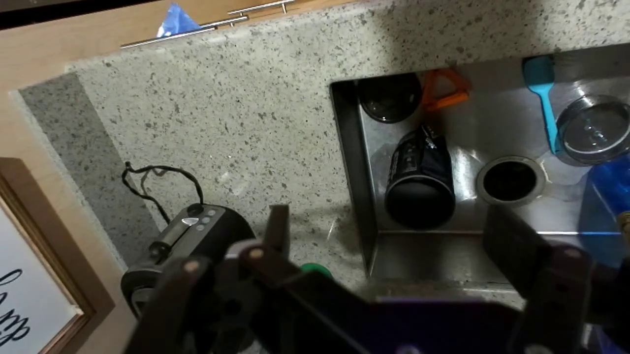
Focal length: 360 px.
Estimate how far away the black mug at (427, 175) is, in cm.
55.7
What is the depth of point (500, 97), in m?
0.61
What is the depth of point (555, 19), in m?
0.40
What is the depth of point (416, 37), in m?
0.44
